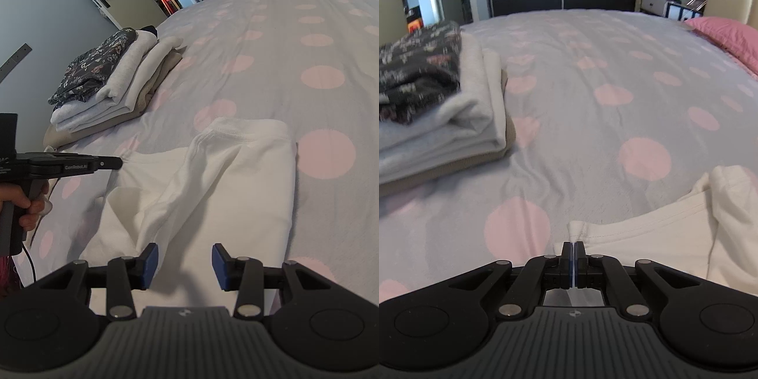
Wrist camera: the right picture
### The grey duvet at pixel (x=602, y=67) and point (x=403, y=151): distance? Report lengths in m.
0.412m

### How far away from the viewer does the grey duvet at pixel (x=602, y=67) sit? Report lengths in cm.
41.5cm

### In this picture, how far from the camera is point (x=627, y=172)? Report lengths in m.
0.248m

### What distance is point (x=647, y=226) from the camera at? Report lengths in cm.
18.6cm

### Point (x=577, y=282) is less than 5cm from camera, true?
no

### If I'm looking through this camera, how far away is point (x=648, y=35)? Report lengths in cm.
65.0cm

